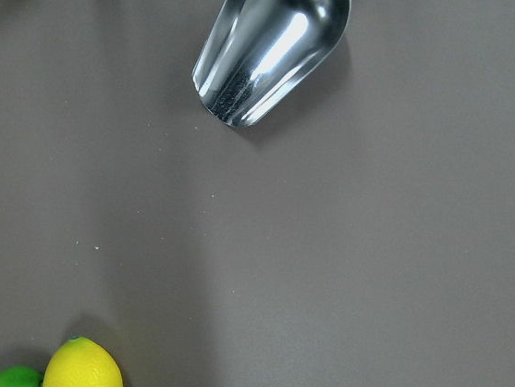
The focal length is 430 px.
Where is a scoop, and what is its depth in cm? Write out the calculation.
Location: (279, 40)
Opposite edges: (216, 19), (316, 68)
Apparent size = sqrt((316 - 216)^2 + (68 - 19)^2) = 111 px
Real size: about 9.3 cm
Depth = focal length * real size / apparent size = 430 * 9.3 / 111 = 36.0 cm
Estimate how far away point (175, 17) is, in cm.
39.2
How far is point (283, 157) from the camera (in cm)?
38.1
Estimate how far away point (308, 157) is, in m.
0.379
